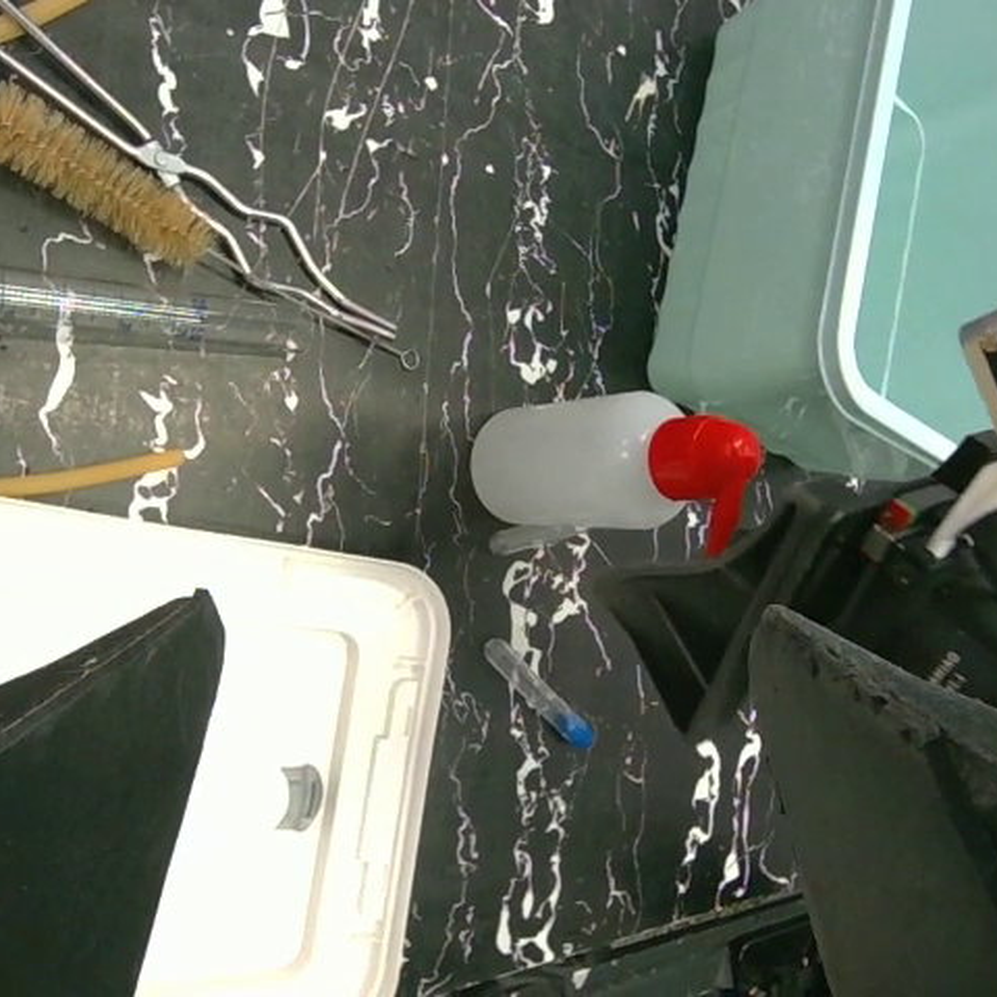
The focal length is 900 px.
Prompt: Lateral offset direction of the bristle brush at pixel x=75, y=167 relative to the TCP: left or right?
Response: From what I can see, left.

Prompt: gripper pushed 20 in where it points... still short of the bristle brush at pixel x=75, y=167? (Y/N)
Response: N.

